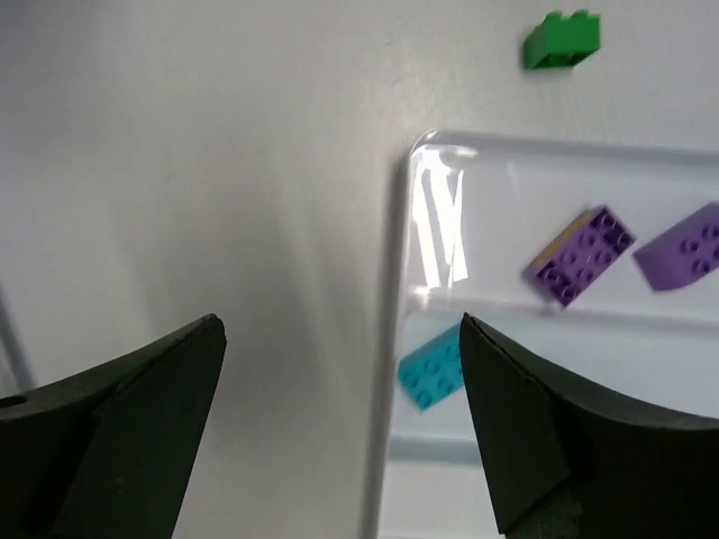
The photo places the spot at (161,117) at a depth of twenty-nine centimetres.
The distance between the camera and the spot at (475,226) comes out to twenty-nine centimetres.
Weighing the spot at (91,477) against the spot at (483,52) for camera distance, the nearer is the spot at (91,477).
